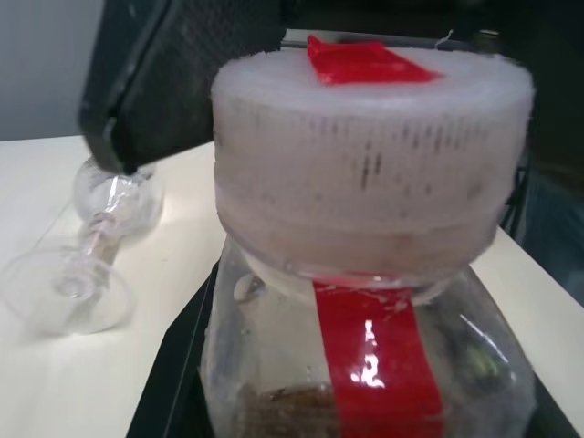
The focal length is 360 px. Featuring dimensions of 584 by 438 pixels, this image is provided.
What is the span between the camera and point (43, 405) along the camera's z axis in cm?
19.3

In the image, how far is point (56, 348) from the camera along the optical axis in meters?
0.221

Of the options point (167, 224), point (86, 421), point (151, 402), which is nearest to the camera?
point (151, 402)

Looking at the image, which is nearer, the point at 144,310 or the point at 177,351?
the point at 177,351

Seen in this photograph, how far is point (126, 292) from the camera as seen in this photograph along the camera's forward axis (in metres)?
0.251

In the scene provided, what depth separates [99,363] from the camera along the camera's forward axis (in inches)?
8.35

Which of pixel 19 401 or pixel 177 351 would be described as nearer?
pixel 177 351

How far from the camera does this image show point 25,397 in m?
0.198

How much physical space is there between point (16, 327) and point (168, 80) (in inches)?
9.86

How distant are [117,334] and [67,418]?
0.051 meters

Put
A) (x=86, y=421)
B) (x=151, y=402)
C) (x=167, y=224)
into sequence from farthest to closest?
(x=167, y=224), (x=86, y=421), (x=151, y=402)

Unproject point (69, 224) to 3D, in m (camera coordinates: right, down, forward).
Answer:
(-0.200, 0.001, 0.322)

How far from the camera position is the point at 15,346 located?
0.731 ft

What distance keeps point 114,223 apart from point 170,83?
27.6 cm

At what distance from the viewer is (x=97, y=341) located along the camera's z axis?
0.223 meters

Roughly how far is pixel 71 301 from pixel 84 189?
11.3 centimetres

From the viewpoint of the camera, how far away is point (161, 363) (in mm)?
63

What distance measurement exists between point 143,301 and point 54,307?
5.8 centimetres

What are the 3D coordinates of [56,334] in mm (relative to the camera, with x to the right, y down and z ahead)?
(-150, 70, 227)

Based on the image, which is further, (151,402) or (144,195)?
(144,195)

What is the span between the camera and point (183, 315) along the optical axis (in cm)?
7.0

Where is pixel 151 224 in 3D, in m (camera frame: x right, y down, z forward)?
(-0.125, 0.002, 0.319)

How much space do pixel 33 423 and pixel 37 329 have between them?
64 millimetres
